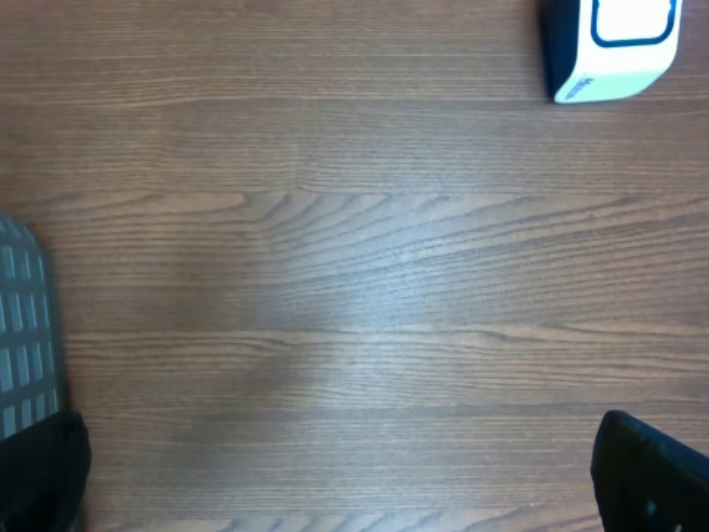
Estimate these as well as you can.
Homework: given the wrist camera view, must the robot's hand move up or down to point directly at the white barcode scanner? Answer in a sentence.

Shift up, then it points at the white barcode scanner.

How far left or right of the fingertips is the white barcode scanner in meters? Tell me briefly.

0.230 m right.

